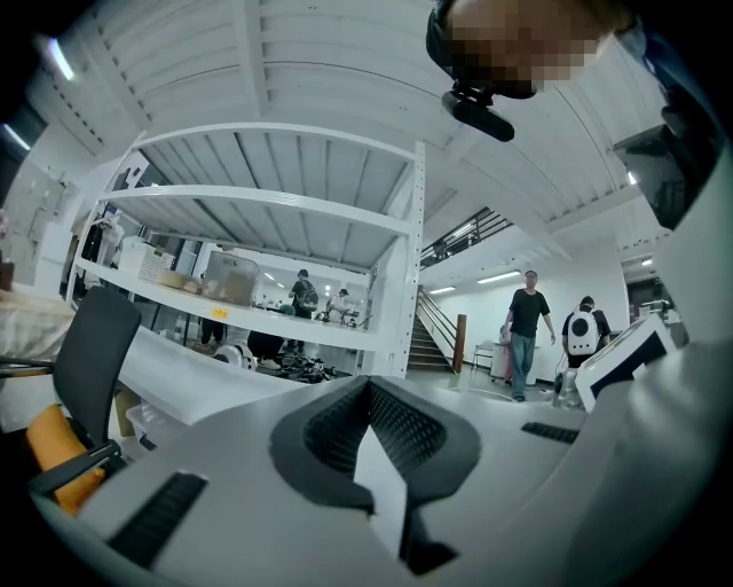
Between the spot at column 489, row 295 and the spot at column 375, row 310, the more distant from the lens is the spot at column 489, row 295.
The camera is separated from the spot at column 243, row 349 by 1.1 meters.
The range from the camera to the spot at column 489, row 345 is 3.4 meters.
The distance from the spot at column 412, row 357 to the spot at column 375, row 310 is 2.9 meters.
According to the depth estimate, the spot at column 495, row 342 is 3.4 meters from the camera.
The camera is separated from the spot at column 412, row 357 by 3.4 meters.
